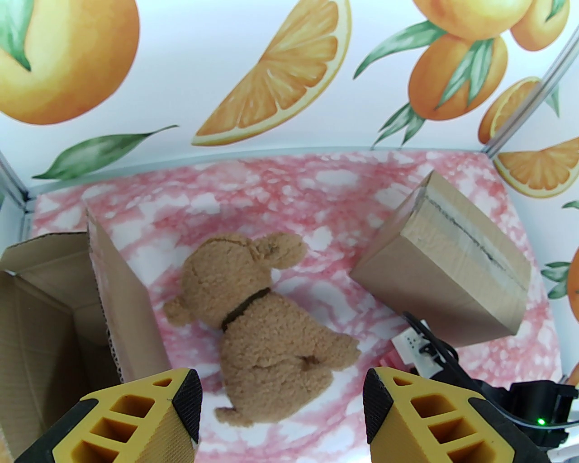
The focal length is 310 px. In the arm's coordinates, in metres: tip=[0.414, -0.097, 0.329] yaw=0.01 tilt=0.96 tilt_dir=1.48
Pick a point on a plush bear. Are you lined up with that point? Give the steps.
Plush bear: at (266, 335)
Spot straight below the gripper: (235, 377)
Error right in the picture ≈ 0.031 m
Error up in the picture ≈ 0.045 m
Picture right, in the arm's axes = (cos(yaw), sin(yaw)) = (cos(0.01), sin(0.01)) = (1.000, 0.010)
Picture up, in the arm's axes = (-sin(yaw), cos(yaw)) = (-0.010, 1.000)
Move = error right × picture right + error up × picture up = 0.031 × (1.000, 0.010) + 0.045 × (-0.010, 1.000) = (0.031, 0.045) m
Target = tip + move = (0.414, -0.097) + (0.031, 0.045) = (0.445, -0.052) m
Length of the move = √(0.031² + 0.045²) = 0.055 m
Lined up (within 0.02 m)? 0.055 ≥ 0.02, so no
